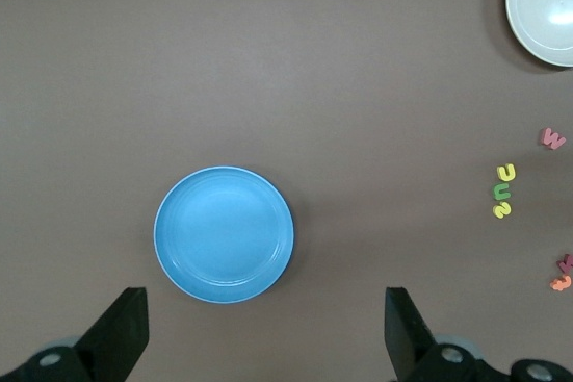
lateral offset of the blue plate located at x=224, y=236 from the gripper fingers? Left: 9.2 centimeters
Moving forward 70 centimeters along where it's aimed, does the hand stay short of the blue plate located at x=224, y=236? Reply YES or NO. NO
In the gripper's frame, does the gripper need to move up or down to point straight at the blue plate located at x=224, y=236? Down
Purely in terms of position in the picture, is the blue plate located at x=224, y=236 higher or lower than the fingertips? Higher
